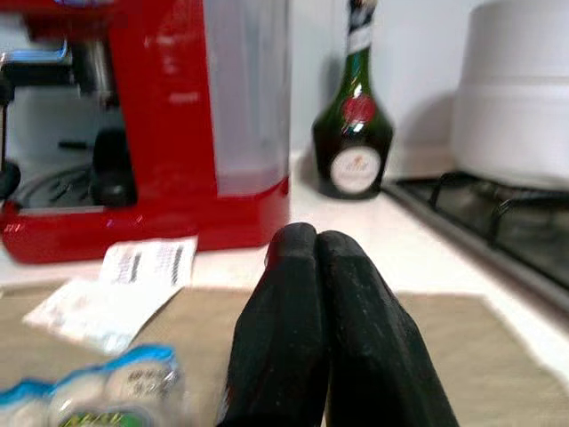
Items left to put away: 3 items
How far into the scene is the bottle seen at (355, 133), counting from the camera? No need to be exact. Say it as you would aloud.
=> Forty-two centimetres.
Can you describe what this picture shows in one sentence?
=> A black gripper reaches over a brown mat on a kitchen counter, with a red coffee machine, a dark green bottle, a white pot on a stove, a crumpled paper slip and a clear, blue-edged package around it.
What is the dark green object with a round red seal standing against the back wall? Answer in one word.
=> Bottle
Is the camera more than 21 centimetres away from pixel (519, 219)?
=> Yep.
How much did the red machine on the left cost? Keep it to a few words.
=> Can't tell from the photo
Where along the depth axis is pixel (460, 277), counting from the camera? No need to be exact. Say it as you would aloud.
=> Twenty-eight centimetres.
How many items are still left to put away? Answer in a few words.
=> 3 items
